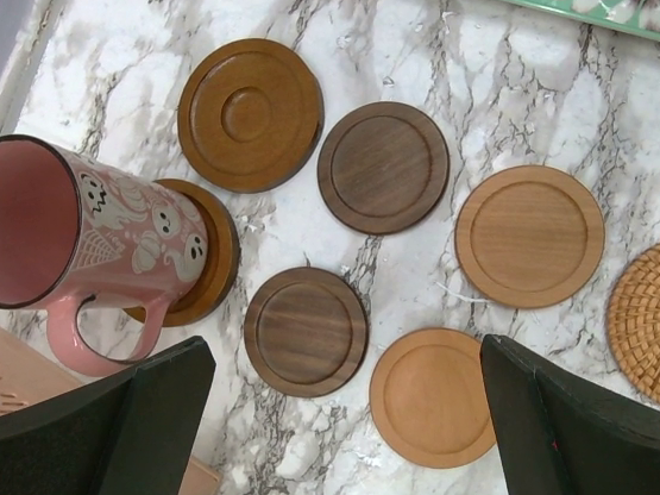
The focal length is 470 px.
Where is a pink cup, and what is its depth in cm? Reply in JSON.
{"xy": [82, 235], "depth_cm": 22.0}
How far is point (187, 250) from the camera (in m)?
0.304
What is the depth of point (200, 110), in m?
0.338
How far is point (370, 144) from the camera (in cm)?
31.4
